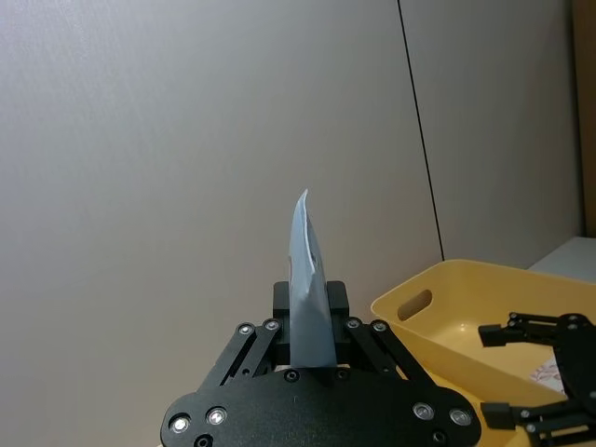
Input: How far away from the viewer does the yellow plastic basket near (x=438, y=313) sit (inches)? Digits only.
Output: 24.0
